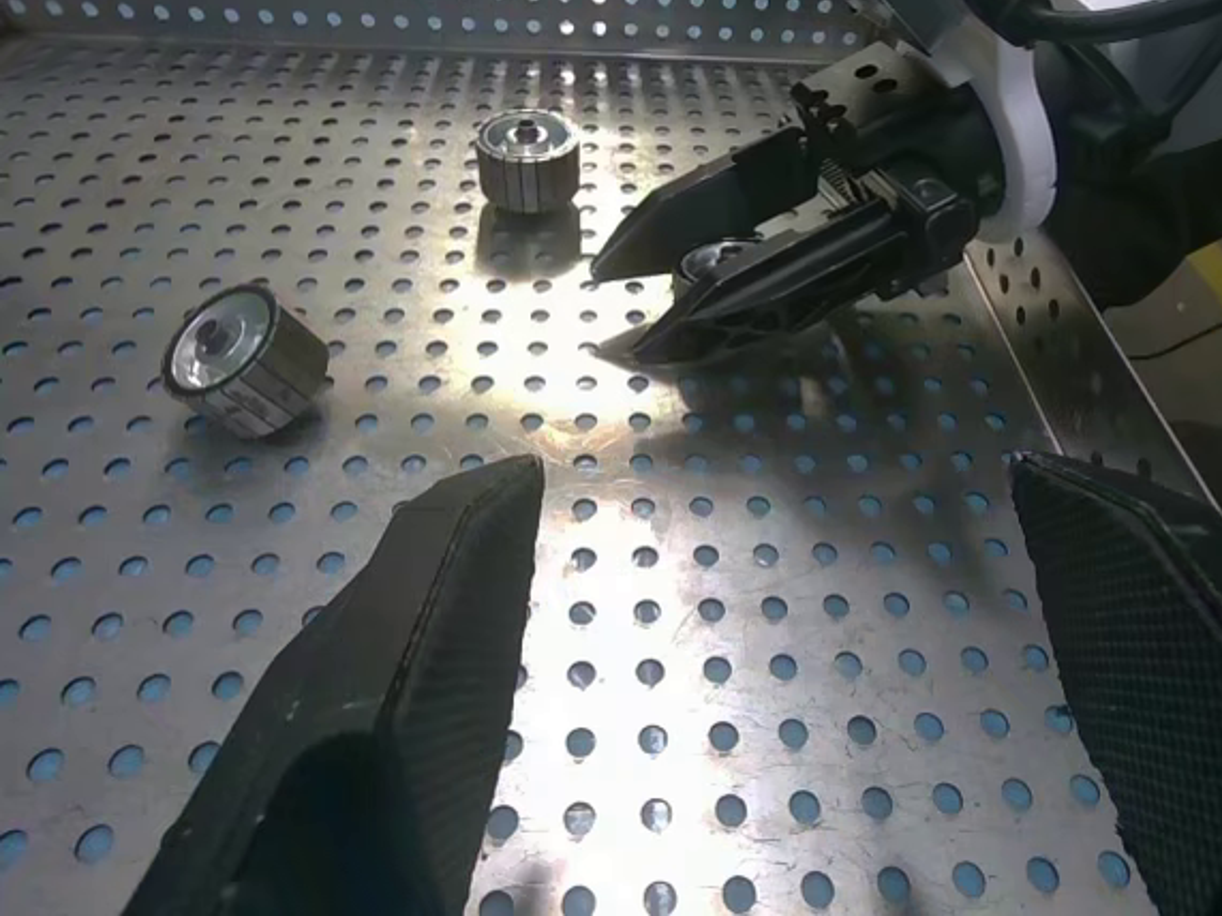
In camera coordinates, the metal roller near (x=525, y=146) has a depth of 28.4 cm.
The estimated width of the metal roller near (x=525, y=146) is 3.4 cm.
